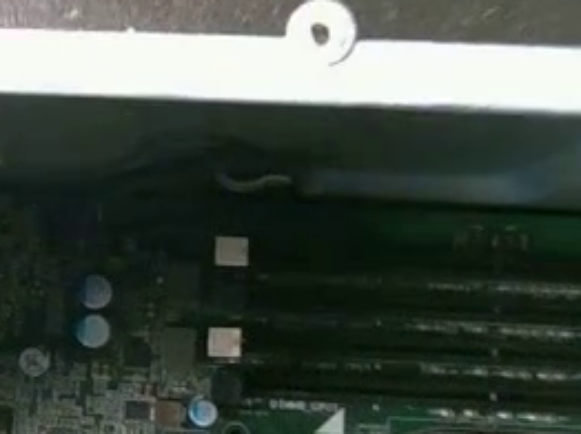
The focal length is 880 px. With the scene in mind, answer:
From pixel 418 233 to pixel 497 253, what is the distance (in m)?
0.019

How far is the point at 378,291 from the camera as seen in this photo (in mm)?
214

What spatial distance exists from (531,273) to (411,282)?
2.9cm

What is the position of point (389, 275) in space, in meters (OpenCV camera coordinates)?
(0.023, 0.014, 0.214)

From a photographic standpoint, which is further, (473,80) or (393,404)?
(393,404)

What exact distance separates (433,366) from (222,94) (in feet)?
0.515

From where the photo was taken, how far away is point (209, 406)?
19.9 centimetres

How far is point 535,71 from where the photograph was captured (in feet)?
0.227

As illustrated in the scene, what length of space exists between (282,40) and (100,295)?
14.3 centimetres

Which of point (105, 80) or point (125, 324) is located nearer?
point (105, 80)

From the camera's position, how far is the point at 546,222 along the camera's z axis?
22.0 centimetres

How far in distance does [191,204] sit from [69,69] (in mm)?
146

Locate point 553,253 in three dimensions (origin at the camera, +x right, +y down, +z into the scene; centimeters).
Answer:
(6.2, 0.9, 21.9)

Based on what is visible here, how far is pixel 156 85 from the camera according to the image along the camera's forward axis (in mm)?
67

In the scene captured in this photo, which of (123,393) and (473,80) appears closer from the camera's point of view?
(473,80)

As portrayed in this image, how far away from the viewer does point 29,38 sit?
0.218ft

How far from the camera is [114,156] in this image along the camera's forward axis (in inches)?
6.83

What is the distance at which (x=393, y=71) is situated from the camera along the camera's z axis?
6.9 centimetres

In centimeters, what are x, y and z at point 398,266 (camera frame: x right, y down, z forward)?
(2.5, 1.2, 21.5)

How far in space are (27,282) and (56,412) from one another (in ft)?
0.106

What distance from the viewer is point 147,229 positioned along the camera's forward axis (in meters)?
0.210
